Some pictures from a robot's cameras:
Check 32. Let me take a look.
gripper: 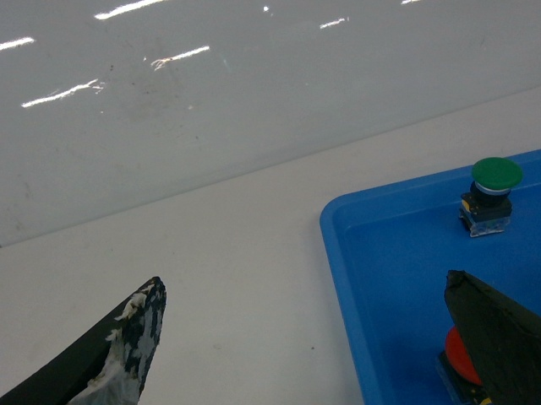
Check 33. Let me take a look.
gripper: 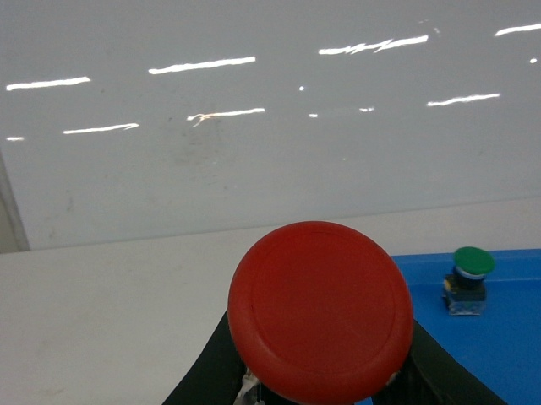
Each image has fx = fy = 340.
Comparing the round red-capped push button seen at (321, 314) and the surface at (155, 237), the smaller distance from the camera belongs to the round red-capped push button seen at (321, 314).
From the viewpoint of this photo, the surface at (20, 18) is 47.2cm away.
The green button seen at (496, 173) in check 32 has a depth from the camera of 29.2cm.
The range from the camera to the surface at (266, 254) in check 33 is 7.0cm.
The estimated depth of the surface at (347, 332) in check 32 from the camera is 27.2cm.
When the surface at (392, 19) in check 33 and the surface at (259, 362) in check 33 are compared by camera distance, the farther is the surface at (392, 19) in check 33.
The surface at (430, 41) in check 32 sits 46.1cm from the camera.
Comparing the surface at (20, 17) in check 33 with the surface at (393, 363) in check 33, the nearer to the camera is the surface at (393, 363) in check 33.
